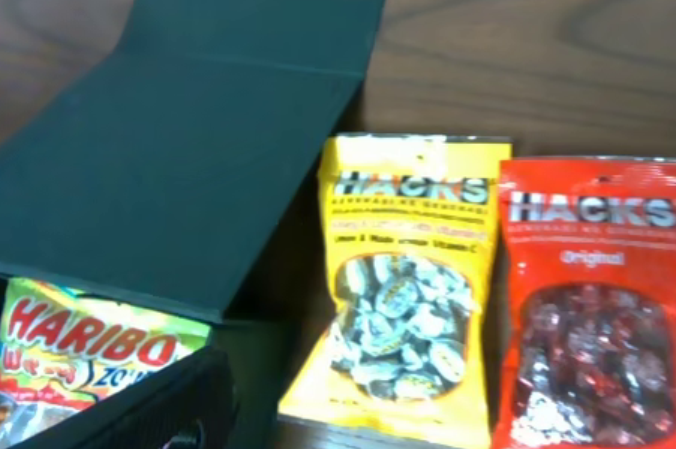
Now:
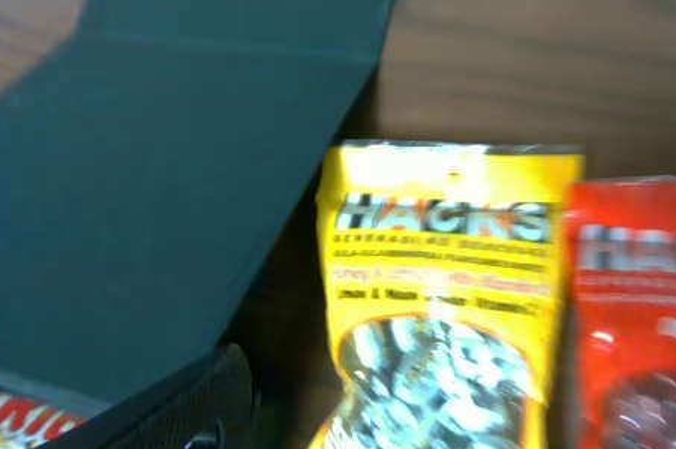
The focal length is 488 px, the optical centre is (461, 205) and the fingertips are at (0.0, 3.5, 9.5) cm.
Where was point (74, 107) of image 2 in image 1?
[122, 105]
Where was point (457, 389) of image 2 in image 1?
[421, 307]
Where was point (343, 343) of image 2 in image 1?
[338, 274]
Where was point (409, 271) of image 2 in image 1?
[387, 222]
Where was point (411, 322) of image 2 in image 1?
[388, 260]
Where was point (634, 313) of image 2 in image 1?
[544, 249]
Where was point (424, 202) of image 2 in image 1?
[398, 177]
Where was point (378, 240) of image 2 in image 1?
[364, 201]
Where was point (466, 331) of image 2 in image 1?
[428, 265]
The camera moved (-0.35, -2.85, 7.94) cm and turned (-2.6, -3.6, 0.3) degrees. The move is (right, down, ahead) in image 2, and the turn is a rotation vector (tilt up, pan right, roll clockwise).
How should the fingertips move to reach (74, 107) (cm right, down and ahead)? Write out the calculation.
Match in image 1: (122, 105)
Lens distortion: small
Without the rotation = (122, 105) rotated by (2.6, 3.6, -0.3) degrees = (162, 88)
Disparity in x = 162 − 74 = 88 px
Pixels from centre = 162 − 461 = -299 px
Depth = (focal length × move right − pixels from centre × move ahead) / disparity = (488 × (-0.35) − (-299) × 7.94) / 88 = (-170.8 − (-2374.06)) / 88 = 2203.26 / 88 = 25.0 cm
Right of the camera ≈ -20.1 cm
Down from the camera ≈ -5.1 cm
From the fingertips = (right, down, depth) − fingertips = (-20.1, -5.1, 25.0) − (0.0, 3.5, 9.5) = (-20.1, -8.6, 15.5) cm
Would closing now pinch that exact spot? no
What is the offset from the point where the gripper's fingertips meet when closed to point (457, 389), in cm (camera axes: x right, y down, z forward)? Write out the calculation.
Match in image 1: (421, 307)
Lens distortion: small
Without the rotation = (421, 307) rotated by (2.6, 3.6, -0.3) degrees = (452, 284)
Disparity in y = 284 − 389 = -105 px
Pixels from centre = 284 − 205 = 79 px
Depth = (focal length × move down − pixels from centre × move ahead) / disparity = (488 × (-2.85) − 79 × 7.94) / (-105) = (-1390.8 − 627.26) / (-105) = -2018.06 / (-105) = 19.2 cm
Right of the camera = (x − centre x) × depth / focal length = (457 − 461) × 19.2 / 488 = -0.2 cm
Down from the camera = (y − centre y) × depth / focal length = (389 − 205) × 19.2 / 488 = 7.2 cm
From the fingertips = (right, down, depth) − fingertips = (-0.2, 7.2, 19.2) − (0.0, 3.5, 9.5) = (-0.2, 3.7, 9.7) cm
Would closing now pinch that exact spot? no
